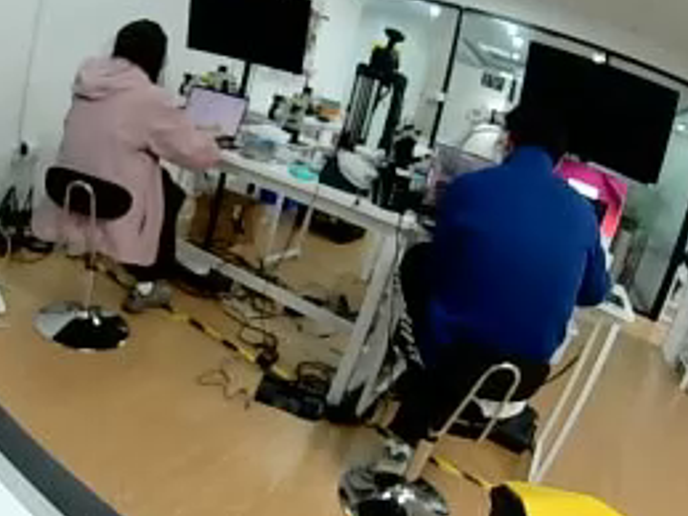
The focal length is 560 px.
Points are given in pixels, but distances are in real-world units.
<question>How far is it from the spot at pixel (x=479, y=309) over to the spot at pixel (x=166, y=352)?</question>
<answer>1.25 m</answer>
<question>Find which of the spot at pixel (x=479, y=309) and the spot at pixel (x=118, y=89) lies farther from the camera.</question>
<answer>the spot at pixel (x=118, y=89)</answer>
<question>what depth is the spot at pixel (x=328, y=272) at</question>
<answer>3.54 m</answer>
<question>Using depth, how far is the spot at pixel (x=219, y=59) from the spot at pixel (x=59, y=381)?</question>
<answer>2.87 m</answer>
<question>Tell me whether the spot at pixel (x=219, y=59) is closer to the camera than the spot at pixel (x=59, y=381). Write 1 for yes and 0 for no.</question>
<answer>0</answer>
